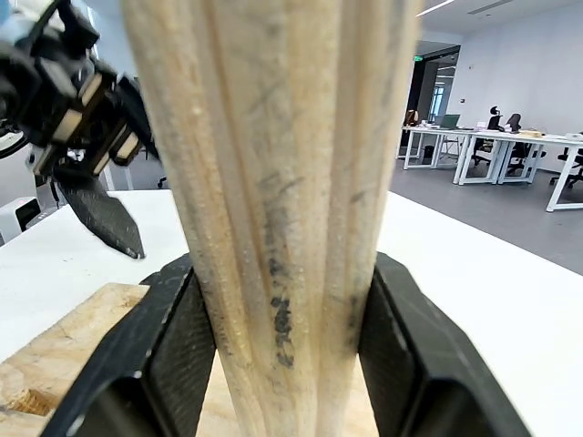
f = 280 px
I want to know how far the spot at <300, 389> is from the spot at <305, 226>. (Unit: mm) The distance is about 53 mm.
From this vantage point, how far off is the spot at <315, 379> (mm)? I'd say 82 mm.
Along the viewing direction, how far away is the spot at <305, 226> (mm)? Estimated at 62 mm.
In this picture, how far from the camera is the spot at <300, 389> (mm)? I'd say 83 mm.
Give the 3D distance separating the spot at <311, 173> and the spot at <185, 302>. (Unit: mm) Around 41 mm, point to point.
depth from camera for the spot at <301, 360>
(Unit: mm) Approximately 72 mm.
